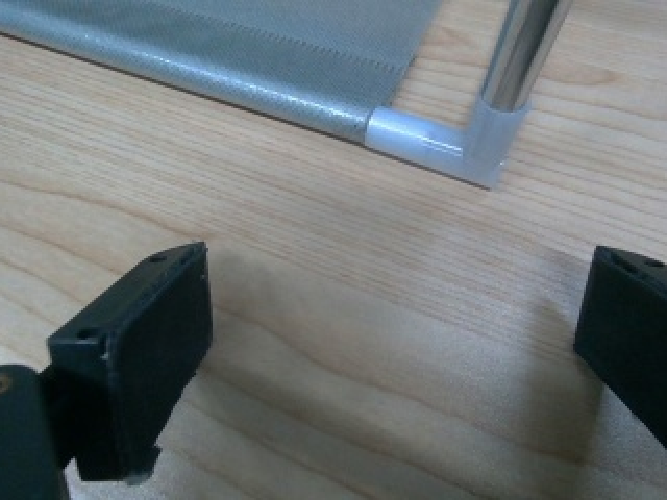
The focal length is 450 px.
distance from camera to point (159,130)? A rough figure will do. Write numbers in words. Five inches
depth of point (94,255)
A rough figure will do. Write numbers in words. Five inches
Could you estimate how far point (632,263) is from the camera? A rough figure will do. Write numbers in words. Three inches
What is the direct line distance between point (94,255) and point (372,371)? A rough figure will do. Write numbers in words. Three inches
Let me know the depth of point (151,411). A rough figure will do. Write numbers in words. Three inches
